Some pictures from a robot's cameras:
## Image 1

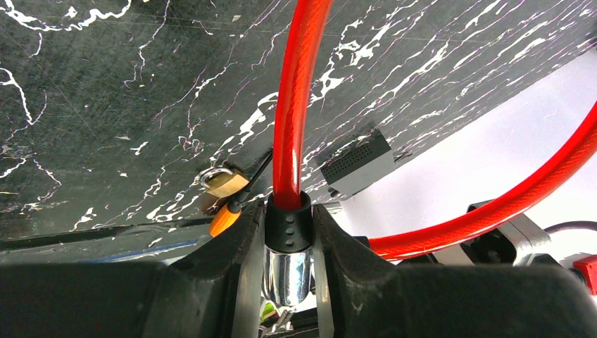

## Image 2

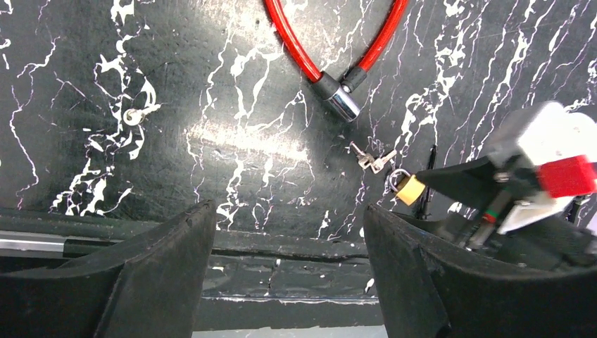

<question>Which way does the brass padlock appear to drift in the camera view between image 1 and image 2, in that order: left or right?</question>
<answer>right</answer>
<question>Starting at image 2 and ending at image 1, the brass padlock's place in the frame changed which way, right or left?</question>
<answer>left</answer>
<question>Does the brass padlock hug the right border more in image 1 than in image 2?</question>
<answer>no</answer>
